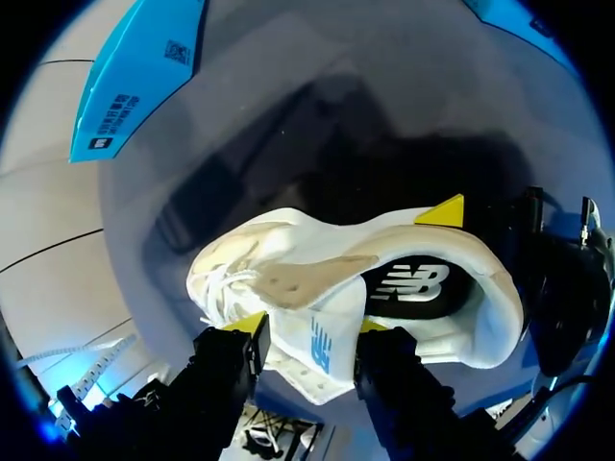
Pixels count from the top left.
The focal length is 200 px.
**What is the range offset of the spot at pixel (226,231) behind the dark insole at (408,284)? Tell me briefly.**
0.091 meters more distance.

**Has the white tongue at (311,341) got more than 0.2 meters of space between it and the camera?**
No.

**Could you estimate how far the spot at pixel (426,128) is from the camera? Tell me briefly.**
0.135 meters or so.

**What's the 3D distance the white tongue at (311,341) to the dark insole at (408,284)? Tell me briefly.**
About 0.087 meters apart.

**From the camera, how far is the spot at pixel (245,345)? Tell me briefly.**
Approximately 0.075 meters.

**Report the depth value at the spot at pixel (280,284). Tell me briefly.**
About 0.091 meters.

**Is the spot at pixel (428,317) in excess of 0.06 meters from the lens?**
Yes.

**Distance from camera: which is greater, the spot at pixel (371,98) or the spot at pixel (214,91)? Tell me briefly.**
The spot at pixel (214,91) is further.

